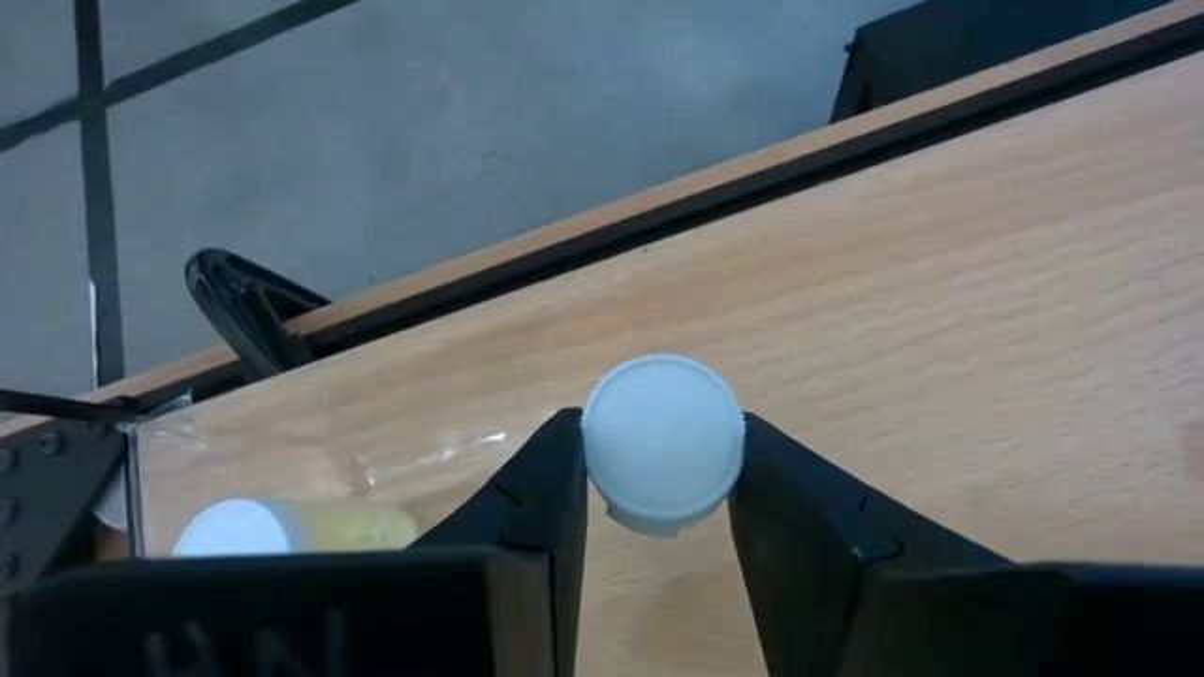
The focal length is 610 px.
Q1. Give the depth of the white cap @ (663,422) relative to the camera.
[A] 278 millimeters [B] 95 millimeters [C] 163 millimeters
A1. B

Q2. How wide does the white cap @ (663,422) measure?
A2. 25 millimeters

